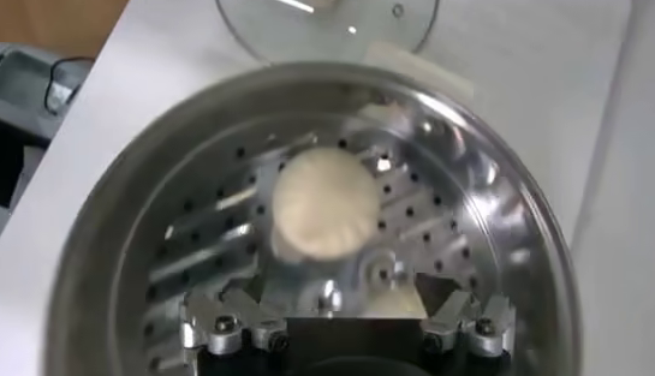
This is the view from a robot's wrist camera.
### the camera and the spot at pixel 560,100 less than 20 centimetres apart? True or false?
false

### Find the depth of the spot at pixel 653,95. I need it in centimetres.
roughly 48.1 centimetres

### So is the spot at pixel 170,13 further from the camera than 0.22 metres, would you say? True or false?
true

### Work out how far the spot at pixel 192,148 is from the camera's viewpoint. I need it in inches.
roughly 10.5 inches

